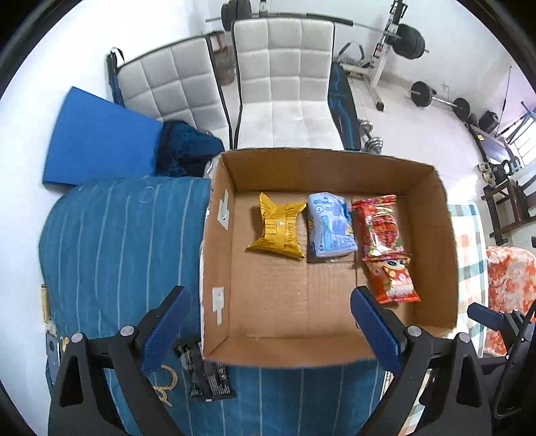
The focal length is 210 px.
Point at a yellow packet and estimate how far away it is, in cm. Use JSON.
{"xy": [278, 228], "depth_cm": 30.7}
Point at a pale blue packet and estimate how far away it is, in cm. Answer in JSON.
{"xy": [330, 228], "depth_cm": 30.4}
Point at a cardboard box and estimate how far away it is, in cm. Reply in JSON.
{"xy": [217, 254], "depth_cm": 26.7}
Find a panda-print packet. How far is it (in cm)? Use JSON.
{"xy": [393, 278], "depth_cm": 25.6}
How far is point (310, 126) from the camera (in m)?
0.77
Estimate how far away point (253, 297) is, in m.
0.32
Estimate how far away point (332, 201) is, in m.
0.31
